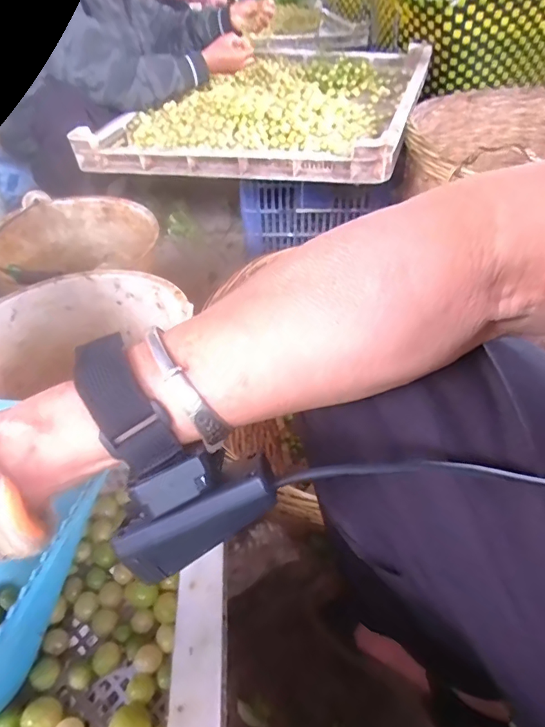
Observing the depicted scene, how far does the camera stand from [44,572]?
0.784 ft

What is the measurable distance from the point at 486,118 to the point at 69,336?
0.972 metres

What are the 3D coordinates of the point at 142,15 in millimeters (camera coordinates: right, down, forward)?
(-299, -801, 1105)

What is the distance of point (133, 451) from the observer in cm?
19.5

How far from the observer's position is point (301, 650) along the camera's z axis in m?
0.522

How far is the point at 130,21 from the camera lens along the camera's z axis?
1.043 m

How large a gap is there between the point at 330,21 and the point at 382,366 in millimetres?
2094

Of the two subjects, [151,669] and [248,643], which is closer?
[151,669]

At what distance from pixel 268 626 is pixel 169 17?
1334 millimetres

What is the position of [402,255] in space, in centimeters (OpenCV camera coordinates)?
(5.1, -4.2, 18.8)

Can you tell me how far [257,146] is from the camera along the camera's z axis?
824 millimetres

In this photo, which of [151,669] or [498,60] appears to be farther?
[498,60]

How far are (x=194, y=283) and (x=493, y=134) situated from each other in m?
0.748

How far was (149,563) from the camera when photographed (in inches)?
7.82

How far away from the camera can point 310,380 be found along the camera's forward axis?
19.7 cm

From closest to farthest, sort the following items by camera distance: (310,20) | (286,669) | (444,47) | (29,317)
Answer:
(286,669), (29,317), (444,47), (310,20)

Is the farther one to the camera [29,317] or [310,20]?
[310,20]

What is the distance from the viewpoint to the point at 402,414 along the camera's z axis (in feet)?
0.788

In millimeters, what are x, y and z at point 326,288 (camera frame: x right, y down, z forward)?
(22, -30, 192)

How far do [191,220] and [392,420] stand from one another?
1.088m

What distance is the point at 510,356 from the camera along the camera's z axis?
0.253 m

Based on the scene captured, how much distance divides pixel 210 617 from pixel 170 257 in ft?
3.336

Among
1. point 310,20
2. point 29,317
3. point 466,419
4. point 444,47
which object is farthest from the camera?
point 310,20
